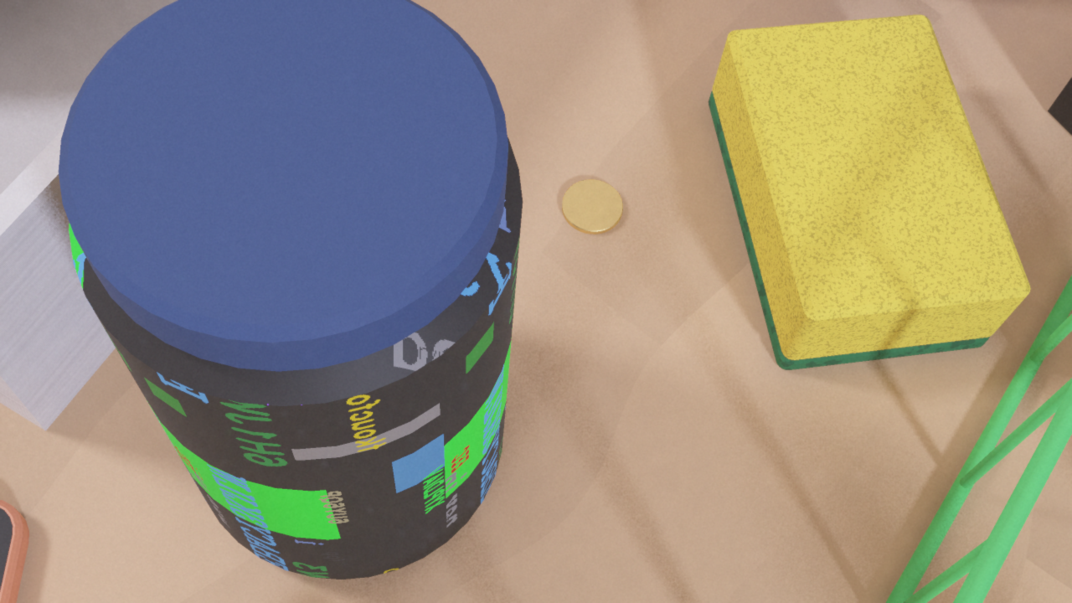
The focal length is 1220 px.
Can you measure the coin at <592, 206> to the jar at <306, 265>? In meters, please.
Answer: ~0.179m.
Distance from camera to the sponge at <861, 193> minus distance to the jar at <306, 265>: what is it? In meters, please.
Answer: ~0.138m.
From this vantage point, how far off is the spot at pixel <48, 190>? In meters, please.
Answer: ~0.274m.
